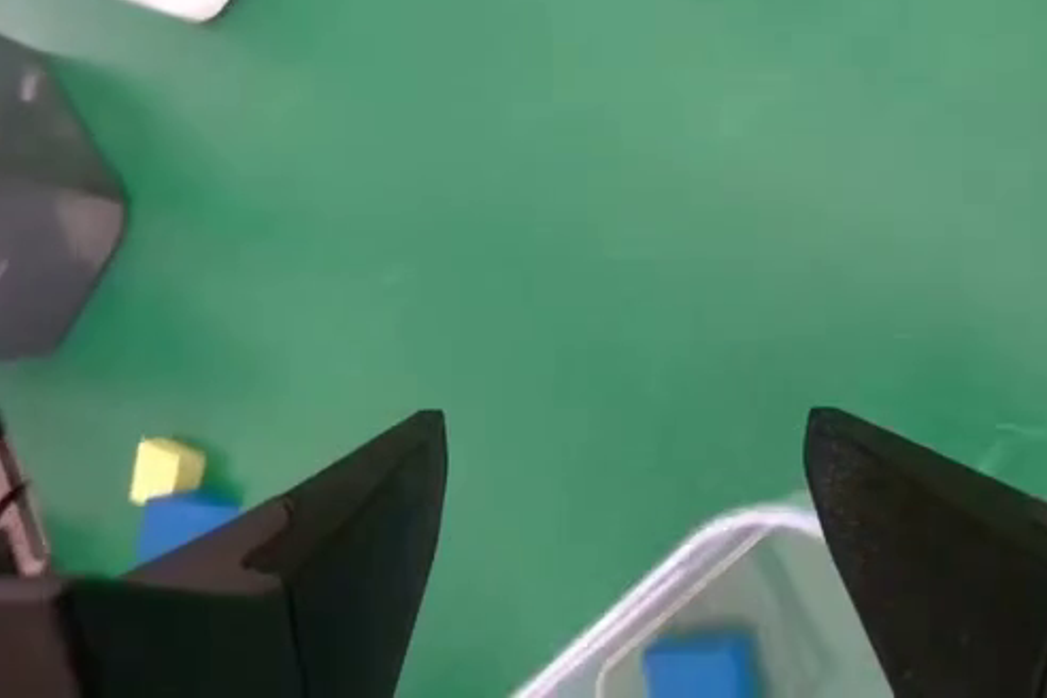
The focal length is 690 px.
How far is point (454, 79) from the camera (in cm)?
28.1
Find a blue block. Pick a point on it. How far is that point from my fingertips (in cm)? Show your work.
Where the fingertips would meet: at (623, 436), depth ~ 10.9 cm
Blue block: at (703, 665), depth ~ 20.8 cm
Ahead = object depth - fingertip depth = 20.8 - 10.9 = 9.9 cm
Right of the fingertips ~ 3.4 cm
Down from the fingertips ~ 8.7 cm
Distance = sqrt(ahead**2 + right**2 + down**2) = sqrt(9.9**2 + 3.4**2 + 8.7**2) = 13.6 cm
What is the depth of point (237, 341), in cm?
33.4
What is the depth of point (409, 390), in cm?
28.6
